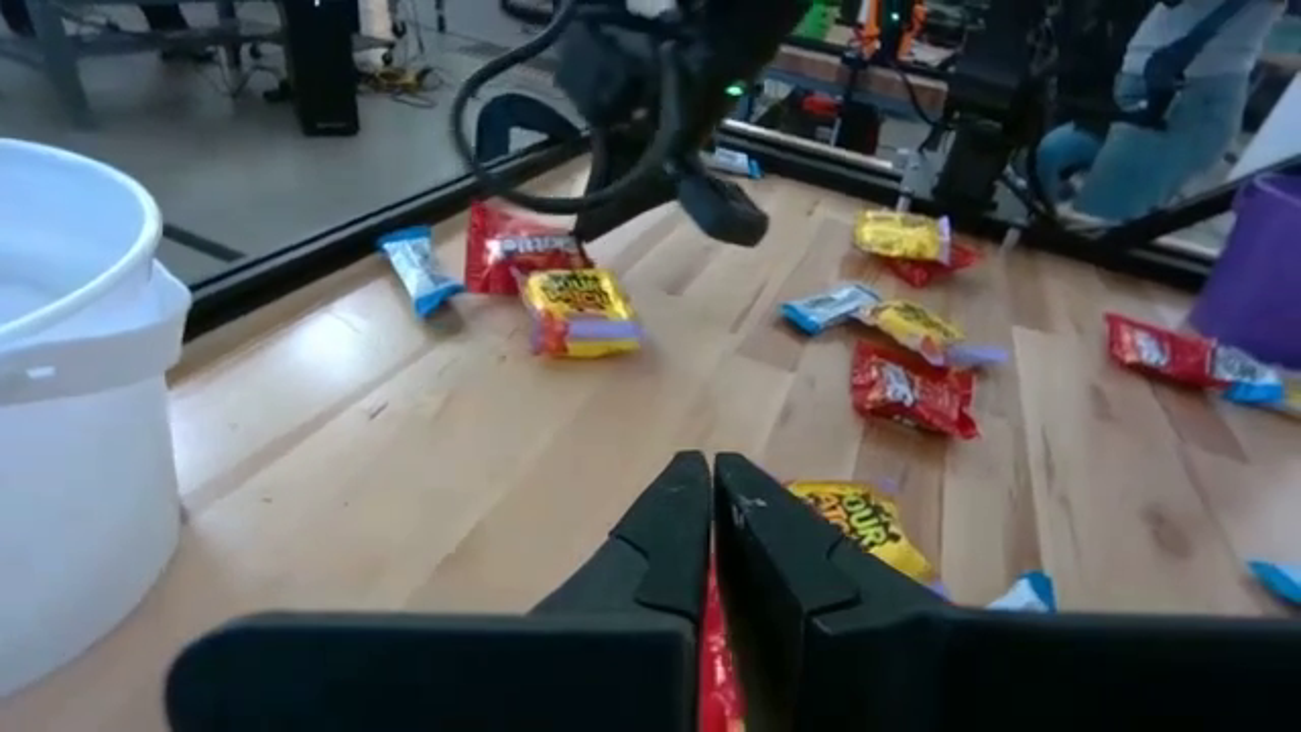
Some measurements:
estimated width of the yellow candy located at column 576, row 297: 6 centimeters
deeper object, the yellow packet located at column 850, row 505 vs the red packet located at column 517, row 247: the red packet
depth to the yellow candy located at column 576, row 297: 38 centimeters
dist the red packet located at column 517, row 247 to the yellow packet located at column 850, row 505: 26 centimeters
